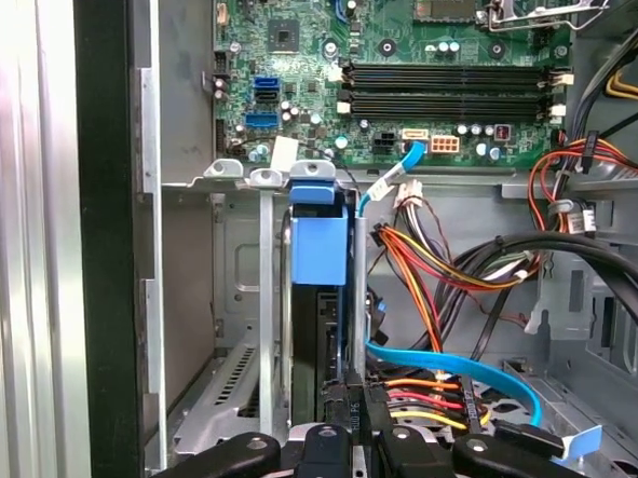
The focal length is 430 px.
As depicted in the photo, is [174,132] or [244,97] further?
[244,97]

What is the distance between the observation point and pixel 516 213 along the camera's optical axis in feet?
1.026

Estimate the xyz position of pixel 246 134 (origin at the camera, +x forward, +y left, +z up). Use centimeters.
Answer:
(30.2, 5.1, 7.4)

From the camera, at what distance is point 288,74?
0.979 ft

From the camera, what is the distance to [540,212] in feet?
0.994

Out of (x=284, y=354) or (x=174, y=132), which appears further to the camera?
(x=174, y=132)

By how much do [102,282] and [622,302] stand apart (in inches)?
9.16

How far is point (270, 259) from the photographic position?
0.559 ft

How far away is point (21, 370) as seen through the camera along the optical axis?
34.2 centimetres

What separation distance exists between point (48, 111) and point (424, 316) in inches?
12.32

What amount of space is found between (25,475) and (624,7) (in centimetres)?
54.8

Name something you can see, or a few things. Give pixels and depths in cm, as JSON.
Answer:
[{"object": "drive cage", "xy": [221, 300], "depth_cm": 32.7}, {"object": "disk", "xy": [322, 300], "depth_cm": 17.3}]

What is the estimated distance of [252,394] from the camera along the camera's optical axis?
9.24 inches

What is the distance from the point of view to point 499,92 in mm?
291

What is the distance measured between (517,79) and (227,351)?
0.281 metres

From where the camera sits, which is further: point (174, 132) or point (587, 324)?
point (587, 324)

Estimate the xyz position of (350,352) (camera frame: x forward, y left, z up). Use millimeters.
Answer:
(181, -13, -48)

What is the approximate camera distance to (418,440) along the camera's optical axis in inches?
4.34
